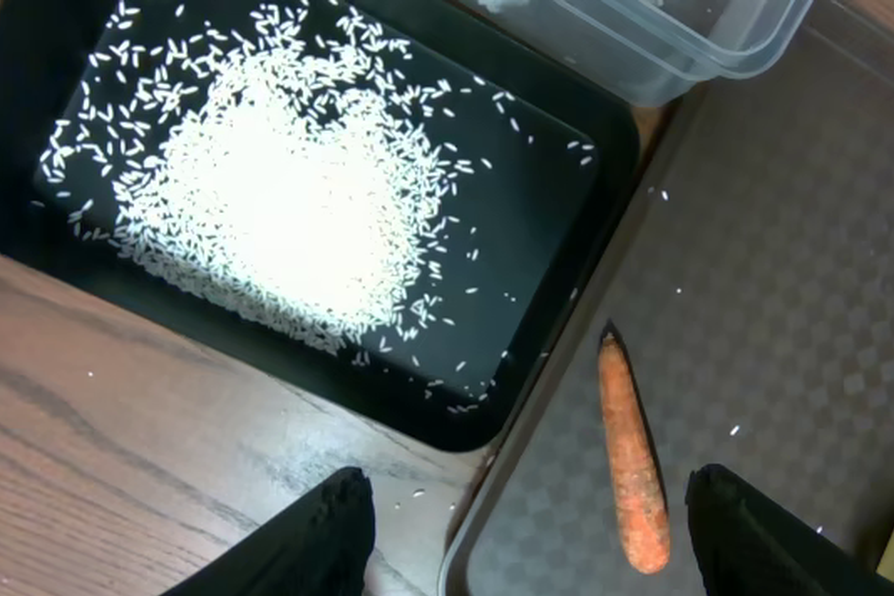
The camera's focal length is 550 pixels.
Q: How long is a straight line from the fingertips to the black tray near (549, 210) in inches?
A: 8.6
